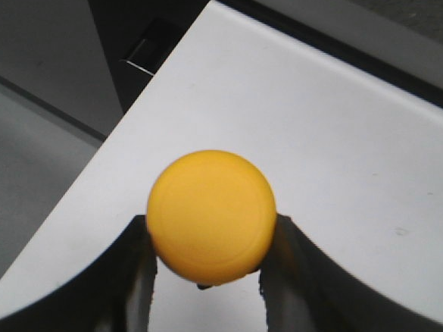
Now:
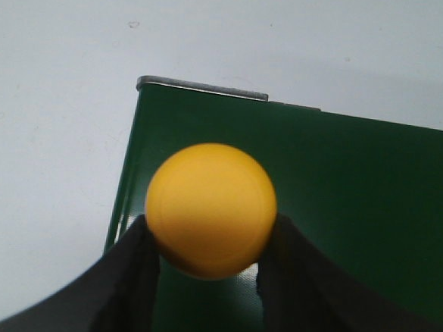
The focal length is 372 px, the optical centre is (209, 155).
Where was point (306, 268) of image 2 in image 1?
on the gripper
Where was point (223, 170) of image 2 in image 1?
moved
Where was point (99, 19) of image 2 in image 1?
[375, 215]
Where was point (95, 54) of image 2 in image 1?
[370, 259]
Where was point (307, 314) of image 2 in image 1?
on the gripper
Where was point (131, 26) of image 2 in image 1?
[411, 236]
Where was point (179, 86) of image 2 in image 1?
out of view
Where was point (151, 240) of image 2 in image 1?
on the gripper
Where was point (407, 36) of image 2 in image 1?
out of view
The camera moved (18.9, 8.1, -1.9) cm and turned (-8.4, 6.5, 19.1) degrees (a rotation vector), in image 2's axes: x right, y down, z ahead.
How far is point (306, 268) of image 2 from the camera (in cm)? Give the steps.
Match in image 1: it moves with the camera, so can't triangulate
Depth by eye ≈ 8.0 cm
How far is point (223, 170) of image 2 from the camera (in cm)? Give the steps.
Match in image 1: it moved, so can't triangulate
Depth by eye ≈ 11.4 cm
